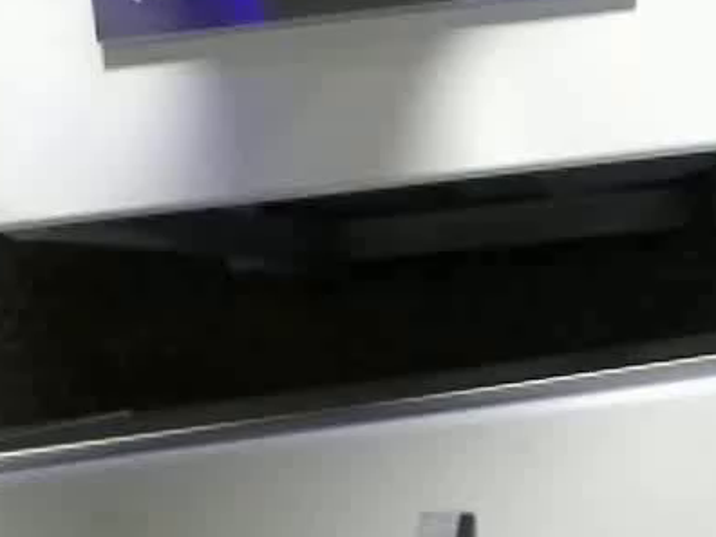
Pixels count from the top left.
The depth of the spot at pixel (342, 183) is 45.8 cm.
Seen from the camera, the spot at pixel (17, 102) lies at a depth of 48.3 cm.
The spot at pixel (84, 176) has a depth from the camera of 47.8 cm.
